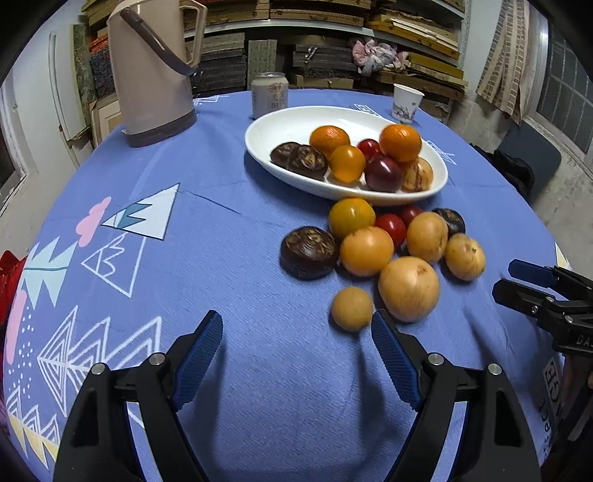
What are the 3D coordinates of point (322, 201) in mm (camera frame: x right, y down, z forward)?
(25, -50, 220)

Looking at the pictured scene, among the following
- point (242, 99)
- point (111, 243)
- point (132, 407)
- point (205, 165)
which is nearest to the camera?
point (132, 407)

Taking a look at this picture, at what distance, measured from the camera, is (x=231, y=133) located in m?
0.319

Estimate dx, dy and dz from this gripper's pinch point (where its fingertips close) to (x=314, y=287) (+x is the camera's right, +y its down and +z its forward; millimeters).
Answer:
(13, -10, 33)

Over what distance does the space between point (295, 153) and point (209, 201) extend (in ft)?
0.321

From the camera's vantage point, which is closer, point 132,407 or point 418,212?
point 132,407

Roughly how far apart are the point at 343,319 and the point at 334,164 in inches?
5.92

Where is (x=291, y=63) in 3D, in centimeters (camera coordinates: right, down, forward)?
(-4.2, -120.5, 109.0)

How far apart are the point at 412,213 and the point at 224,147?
261mm

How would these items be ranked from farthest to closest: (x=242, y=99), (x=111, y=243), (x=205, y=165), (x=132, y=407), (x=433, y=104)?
(x=433, y=104) > (x=242, y=99) > (x=205, y=165) > (x=111, y=243) > (x=132, y=407)

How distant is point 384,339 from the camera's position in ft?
0.318

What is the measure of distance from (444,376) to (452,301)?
12.4cm

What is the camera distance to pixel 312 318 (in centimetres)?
14.8

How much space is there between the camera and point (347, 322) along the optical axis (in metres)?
0.130

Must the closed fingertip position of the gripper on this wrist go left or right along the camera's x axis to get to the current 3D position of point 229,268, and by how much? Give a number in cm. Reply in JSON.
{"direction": "left", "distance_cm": 5.2}

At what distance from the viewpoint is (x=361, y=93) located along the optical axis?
55.5 centimetres

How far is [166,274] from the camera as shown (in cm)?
16.3

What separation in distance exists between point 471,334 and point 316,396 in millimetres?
134

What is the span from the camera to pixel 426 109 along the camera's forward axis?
1144mm

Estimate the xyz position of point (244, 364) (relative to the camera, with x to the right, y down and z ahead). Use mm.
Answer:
(-33, 69, 126)

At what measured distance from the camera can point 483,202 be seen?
250 mm

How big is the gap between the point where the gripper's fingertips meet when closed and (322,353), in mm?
33

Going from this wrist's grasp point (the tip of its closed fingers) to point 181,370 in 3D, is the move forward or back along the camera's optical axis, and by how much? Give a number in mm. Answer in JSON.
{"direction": "back", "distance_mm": 63}

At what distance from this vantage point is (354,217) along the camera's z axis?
0.541 feet

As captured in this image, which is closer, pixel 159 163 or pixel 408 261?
pixel 408 261

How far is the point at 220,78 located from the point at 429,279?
1429 millimetres

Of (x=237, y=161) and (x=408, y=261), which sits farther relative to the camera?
(x=237, y=161)
